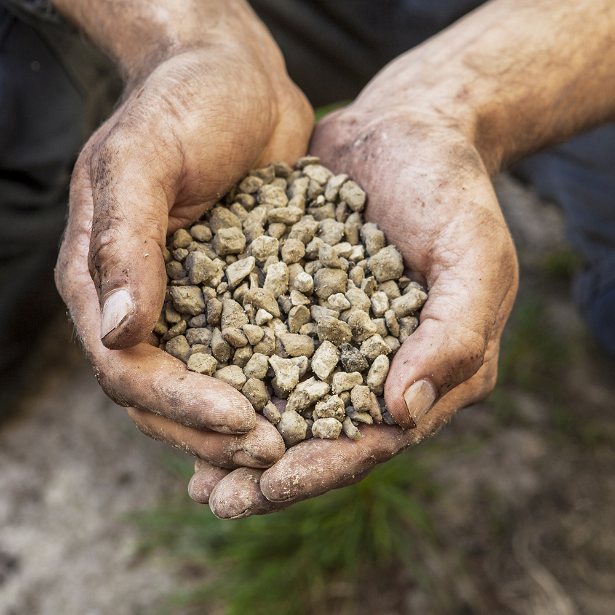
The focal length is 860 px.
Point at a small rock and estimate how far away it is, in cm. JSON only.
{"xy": [306, 393], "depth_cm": 32.2}
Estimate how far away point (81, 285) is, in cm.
33.5
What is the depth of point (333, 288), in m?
0.35
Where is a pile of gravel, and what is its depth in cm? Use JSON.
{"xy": [291, 299], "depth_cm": 34.6}
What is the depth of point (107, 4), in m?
0.42
